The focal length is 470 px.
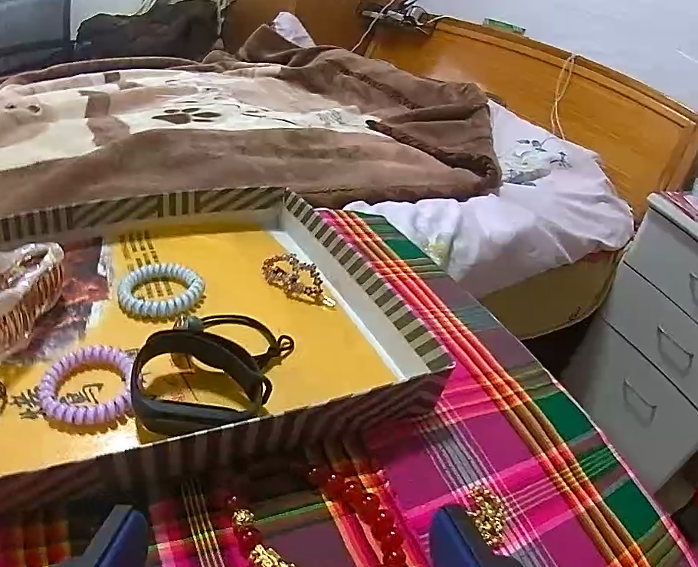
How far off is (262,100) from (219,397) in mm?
1078

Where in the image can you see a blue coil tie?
(159, 290)

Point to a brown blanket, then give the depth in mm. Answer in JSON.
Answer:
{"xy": [144, 134], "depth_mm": 690}

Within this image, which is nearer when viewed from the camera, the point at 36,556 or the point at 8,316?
the point at 36,556

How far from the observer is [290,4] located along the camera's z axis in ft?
5.76

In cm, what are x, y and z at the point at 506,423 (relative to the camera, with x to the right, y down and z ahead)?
(9.6, 7.9, 26.3)

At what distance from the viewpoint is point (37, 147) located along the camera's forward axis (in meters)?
0.62

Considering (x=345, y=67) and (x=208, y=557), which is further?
(x=345, y=67)

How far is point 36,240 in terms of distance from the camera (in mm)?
297

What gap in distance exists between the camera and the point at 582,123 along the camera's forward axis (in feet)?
4.20

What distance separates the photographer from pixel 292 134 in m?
0.86

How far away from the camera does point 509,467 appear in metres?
0.23

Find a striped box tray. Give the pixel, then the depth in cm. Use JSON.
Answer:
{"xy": [356, 399], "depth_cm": 20.5}

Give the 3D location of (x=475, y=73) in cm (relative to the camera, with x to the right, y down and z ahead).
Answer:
(47.9, -80.2, 160.0)

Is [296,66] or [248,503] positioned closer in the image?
[248,503]

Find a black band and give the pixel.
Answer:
(198, 378)

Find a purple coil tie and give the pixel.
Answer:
(86, 385)

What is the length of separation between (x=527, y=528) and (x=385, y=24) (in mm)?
2111

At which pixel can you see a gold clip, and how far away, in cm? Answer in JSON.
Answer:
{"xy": [297, 275], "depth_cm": 32.7}

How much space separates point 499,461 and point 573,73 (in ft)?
4.81

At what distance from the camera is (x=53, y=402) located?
184 mm

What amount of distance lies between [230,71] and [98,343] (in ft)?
5.28

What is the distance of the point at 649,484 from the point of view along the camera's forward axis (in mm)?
865
